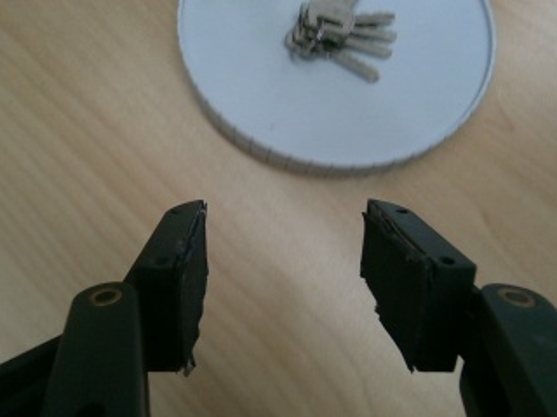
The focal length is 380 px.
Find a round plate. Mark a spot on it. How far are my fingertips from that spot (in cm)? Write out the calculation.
Where the fingertips would meet: pixel (283, 230), depth ≈ 11.2 cm
Round plate: pixel (324, 122), depth ≈ 19.0 cm
Forward = object depth − fingertip depth = 19.0 − 11.2 = 7.8 cm
Right of the fingertips ≈ 2.7 cm
Down from the fingertips ≈ -5.0 cm
Distance = √(forward² + right² + down²) = √(7.8² + 2.7² + (-5.0)²) = 9.7 cm
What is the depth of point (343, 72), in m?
0.198
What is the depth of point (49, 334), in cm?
17.0
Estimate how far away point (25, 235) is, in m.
0.181
